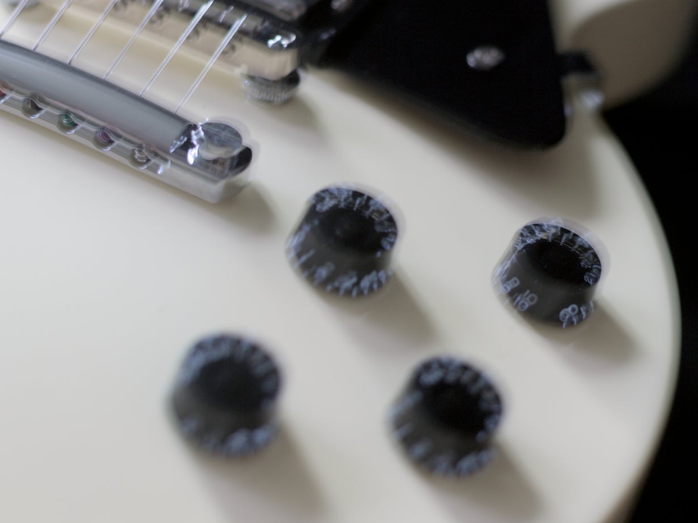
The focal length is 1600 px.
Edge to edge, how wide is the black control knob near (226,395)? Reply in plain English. Around 2.6 centimetres across.
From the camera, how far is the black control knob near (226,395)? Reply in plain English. 33.8 centimetres.
